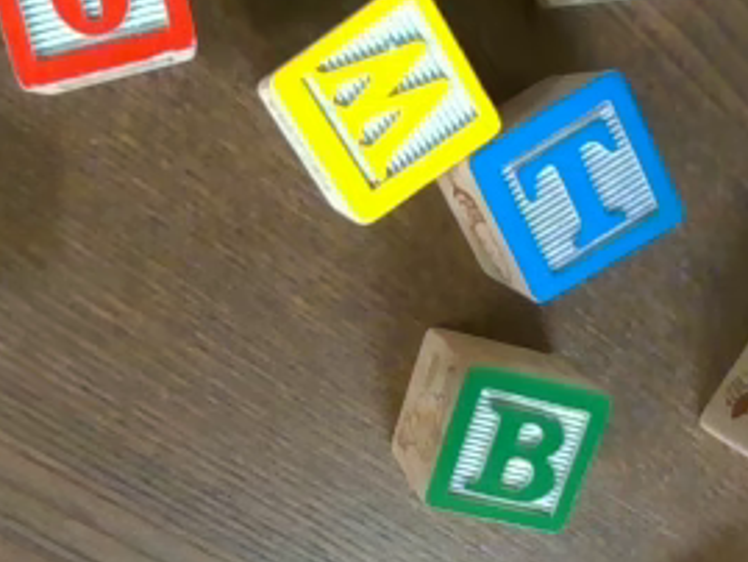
viewer distance to the blue-topped block near 563,193 = 15.9 cm
the yellow block near 382,109 grasp width = 3.1 cm
